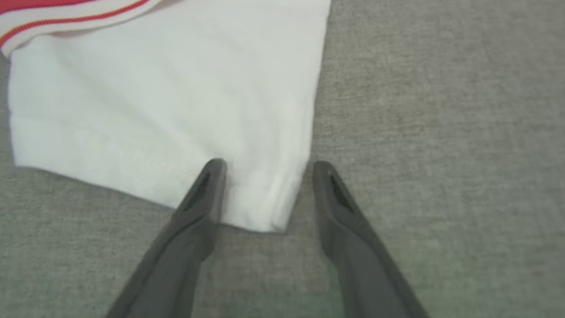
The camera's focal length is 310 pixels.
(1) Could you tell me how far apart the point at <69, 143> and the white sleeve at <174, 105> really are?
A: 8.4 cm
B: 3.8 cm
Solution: B
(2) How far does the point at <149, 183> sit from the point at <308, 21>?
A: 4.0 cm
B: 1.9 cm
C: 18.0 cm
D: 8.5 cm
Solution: D
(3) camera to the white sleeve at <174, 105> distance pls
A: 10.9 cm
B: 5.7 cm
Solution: A
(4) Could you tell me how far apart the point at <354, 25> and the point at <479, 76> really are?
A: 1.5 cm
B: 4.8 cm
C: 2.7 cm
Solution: B
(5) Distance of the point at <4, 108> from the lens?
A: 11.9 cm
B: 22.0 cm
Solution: A
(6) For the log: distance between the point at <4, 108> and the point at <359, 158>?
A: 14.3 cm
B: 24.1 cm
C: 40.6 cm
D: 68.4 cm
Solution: A
